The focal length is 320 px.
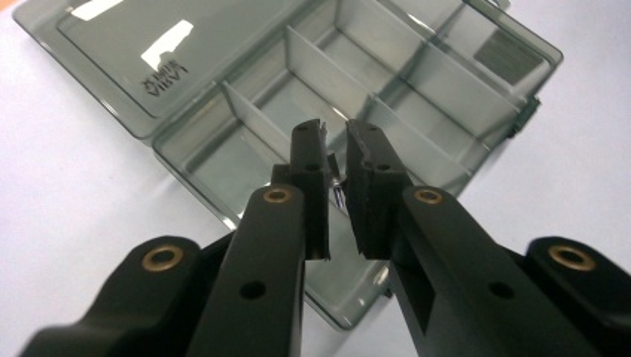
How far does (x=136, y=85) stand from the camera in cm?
18.9

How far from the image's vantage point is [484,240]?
2.60 inches

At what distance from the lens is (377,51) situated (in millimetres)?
218

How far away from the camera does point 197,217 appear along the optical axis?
7.44 inches

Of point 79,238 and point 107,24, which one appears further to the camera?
point 107,24

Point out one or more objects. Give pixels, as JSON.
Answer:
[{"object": "screw", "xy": [340, 195]}]

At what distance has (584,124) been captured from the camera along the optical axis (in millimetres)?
222

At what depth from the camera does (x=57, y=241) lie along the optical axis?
0.590 feet

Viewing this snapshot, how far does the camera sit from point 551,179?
20.9cm

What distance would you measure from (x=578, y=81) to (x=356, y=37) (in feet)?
0.536

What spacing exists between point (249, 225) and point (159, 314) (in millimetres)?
25

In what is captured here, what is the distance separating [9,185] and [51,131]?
0.037 metres

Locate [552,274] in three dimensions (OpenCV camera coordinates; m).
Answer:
(0.044, 0.018, 0.060)

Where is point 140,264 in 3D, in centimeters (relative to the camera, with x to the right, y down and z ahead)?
(-3.4, 1.7, 6.2)

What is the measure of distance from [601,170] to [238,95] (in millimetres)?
238

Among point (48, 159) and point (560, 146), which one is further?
point (560, 146)

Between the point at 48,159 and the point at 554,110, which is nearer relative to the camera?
the point at 48,159

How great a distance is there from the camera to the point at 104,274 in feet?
0.582
